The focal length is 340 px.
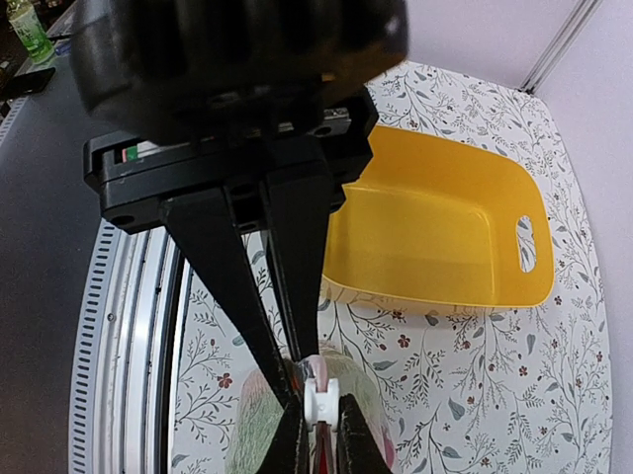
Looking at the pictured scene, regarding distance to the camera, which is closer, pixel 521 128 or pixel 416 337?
pixel 416 337

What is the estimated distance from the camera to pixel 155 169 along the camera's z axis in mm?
88

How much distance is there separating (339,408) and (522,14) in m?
0.82

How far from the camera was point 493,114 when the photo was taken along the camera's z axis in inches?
23.90

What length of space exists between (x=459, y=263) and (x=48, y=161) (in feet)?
2.29

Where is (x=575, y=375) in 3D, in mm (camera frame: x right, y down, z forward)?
(418, 229, 403)

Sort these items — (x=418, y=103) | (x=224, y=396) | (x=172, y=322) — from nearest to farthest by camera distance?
1. (x=224, y=396)
2. (x=172, y=322)
3. (x=418, y=103)

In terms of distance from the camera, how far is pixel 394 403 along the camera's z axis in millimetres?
374

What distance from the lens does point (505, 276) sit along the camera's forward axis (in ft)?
1.41

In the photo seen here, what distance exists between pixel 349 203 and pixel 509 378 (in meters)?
0.35

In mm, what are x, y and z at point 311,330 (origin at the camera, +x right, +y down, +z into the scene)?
(-2, 30, 103)

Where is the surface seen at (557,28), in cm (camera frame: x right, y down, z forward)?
(55.0, -47.5, 53.5)

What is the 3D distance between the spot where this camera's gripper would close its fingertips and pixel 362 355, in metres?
0.32

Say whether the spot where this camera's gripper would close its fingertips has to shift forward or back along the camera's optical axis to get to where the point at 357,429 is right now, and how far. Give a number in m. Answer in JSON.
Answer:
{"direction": "back", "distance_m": 0.022}

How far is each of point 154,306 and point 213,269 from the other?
0.36m

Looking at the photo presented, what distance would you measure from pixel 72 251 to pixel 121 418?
244 mm

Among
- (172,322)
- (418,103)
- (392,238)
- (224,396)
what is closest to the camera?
(224,396)

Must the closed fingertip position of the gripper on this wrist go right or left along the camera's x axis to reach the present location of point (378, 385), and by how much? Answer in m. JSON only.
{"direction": "right", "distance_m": 0.073}

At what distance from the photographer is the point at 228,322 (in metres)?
0.39

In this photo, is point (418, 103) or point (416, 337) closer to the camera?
point (416, 337)

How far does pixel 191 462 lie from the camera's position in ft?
1.04

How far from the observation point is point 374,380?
386mm

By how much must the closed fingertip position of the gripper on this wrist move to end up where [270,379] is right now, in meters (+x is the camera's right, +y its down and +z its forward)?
(-0.017, -0.006, 0.008)

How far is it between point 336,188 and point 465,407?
15.26 inches

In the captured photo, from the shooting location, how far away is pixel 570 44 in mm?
536

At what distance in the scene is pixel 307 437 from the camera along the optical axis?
7.7cm

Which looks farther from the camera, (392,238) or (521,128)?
(521,128)
